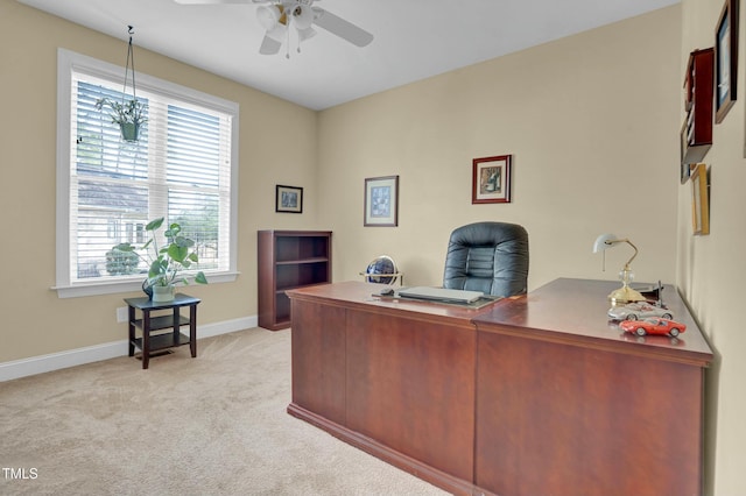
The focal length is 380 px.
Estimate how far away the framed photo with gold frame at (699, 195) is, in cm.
140.7
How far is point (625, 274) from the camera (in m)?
1.83
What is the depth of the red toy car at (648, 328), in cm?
120.4
